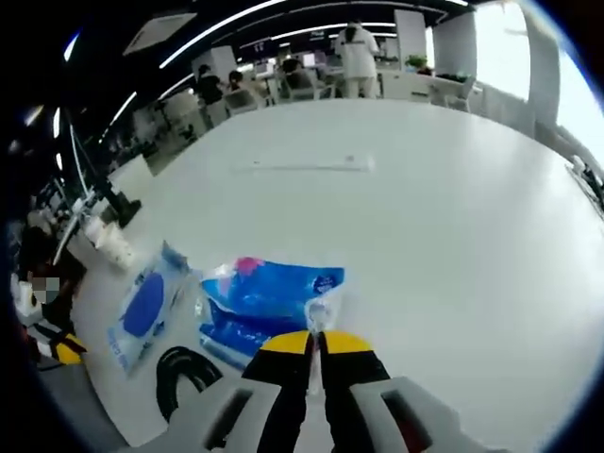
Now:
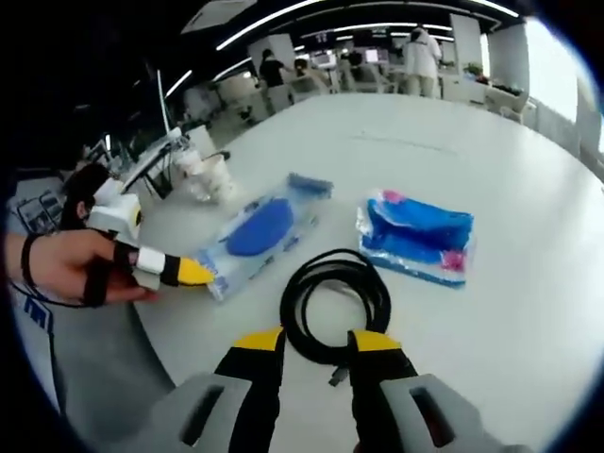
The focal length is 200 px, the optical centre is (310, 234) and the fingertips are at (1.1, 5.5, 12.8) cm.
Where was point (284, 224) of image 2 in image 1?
[157, 303]
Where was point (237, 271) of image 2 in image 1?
[130, 351]
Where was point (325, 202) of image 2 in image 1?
[185, 277]
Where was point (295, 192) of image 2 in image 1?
[166, 265]
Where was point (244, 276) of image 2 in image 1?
[135, 356]
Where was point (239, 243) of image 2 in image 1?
[129, 322]
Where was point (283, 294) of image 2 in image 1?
[156, 379]
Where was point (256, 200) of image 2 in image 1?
[143, 271]
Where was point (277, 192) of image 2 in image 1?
[158, 260]
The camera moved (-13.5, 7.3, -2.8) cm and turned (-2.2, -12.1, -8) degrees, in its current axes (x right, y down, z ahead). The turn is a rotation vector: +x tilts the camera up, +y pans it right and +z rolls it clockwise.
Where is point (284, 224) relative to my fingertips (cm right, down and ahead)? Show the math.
Same point in image 1: (157, 303)
Lens distortion: too large to triangulate
Estimated depth: about 26.7 cm
Right of the camera = (x - centre x) * depth / focal length = (284 - 310) * 26.7 / 200 = -3.5 cm
Down from the camera = (y - centre y) * depth / focal length = (224 - 234) * 26.7 / 200 = -1.3 cm
From the fingertips = (right, down, depth) - fingertips = (-3.5, -1.3, 26.7) - (1.1, 5.5, 12.8) = (-4.6, -6.8, 13.9) cm
Between the fingers? no
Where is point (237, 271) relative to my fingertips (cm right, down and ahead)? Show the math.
Same point in image 1: (130, 351)
Lens distortion: too large to triangulate
Estimated depth: about 23.4 cm
Right of the camera: about -9.1 cm
Down from the camera: about 4.6 cm
From the fingertips = (right, down, depth) - fingertips = (-9.1, 4.6, 23.4) - (1.1, 5.5, 12.8) = (-10.2, -0.9, 10.6) cm
Between the fingers? no
